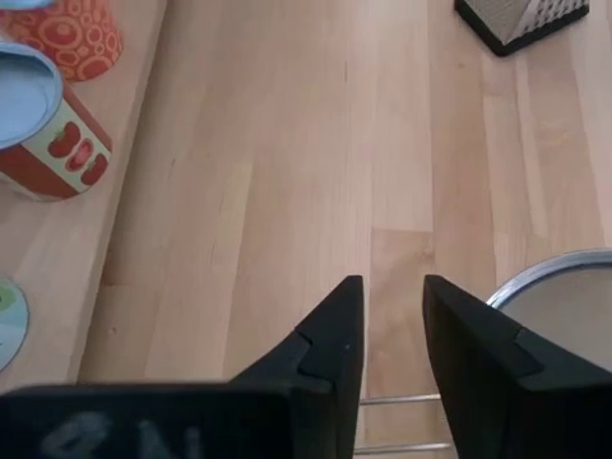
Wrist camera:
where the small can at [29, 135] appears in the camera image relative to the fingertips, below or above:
above
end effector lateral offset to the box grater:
right by 122 millimeters
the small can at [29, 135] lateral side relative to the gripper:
left
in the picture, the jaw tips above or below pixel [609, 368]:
above
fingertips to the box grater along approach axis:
302 millimeters
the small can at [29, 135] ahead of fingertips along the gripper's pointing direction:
101 millimeters
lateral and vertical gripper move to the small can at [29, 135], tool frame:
left by 167 millimeters, then up by 29 millimeters
